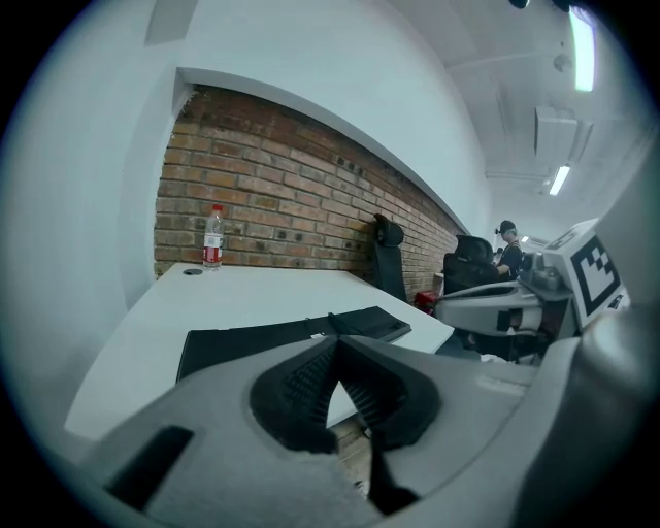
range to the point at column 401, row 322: 375 millimetres
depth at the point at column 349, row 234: 834 millimetres
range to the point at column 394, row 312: 465 millimetres
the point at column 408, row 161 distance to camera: 751 millimetres
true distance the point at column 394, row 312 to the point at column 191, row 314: 534 millimetres
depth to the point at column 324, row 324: 316 millimetres
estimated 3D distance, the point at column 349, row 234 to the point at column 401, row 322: 559 millimetres
